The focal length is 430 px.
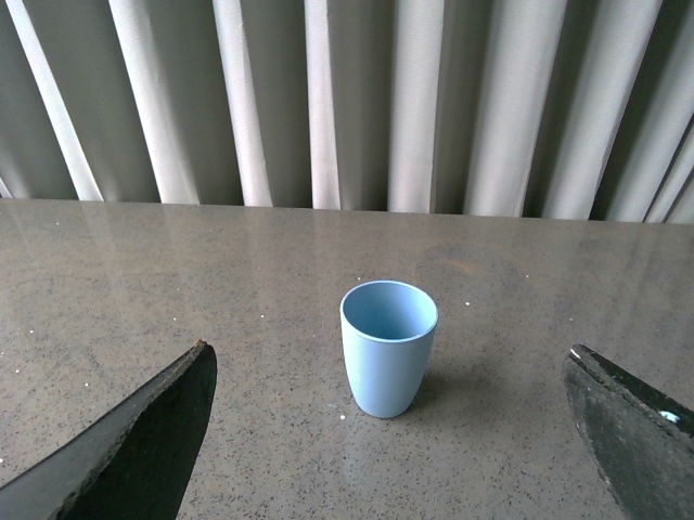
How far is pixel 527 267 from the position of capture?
0.592 metres

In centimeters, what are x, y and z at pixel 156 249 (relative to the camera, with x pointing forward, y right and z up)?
(63.8, -28.0, 2.4)

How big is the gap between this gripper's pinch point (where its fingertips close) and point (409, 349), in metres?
0.223

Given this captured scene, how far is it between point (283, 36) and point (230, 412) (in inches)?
20.12

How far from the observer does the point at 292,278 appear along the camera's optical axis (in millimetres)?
566

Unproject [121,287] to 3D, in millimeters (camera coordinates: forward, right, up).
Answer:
(552, -288, -27)

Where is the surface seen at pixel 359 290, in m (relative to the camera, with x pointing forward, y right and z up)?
(0.369, 0.011, -0.021)

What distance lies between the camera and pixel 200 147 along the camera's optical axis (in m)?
0.714

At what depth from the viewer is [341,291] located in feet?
1.775

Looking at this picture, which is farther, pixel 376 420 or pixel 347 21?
pixel 347 21

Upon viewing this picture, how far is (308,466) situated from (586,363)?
0.971 feet

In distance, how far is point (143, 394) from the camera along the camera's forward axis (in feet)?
0.258

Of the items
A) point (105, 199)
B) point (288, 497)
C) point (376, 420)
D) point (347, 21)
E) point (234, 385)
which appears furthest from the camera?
point (105, 199)

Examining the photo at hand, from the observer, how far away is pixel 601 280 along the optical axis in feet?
1.849

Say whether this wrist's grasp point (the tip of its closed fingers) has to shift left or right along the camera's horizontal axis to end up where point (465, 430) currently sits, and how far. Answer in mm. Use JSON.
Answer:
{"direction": "right", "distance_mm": 93}

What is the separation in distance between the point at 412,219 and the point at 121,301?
448 mm

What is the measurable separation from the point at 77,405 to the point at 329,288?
291 mm

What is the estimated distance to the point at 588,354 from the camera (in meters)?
0.093

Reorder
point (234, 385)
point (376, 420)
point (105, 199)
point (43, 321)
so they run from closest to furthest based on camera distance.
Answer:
1. point (376, 420)
2. point (234, 385)
3. point (43, 321)
4. point (105, 199)

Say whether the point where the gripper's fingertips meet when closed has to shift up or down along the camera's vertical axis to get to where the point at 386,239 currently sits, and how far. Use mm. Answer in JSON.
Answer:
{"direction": "up", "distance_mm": 61}

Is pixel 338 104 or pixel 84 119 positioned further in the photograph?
pixel 84 119

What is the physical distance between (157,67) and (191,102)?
6.8 centimetres

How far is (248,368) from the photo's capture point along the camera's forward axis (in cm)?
42.9

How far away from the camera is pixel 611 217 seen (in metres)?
0.726

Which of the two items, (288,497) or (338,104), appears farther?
(338,104)

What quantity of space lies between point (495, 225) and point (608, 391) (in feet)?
2.138

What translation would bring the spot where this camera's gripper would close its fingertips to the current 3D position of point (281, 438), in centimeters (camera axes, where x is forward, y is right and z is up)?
(26.0, -6.3, -12.3)
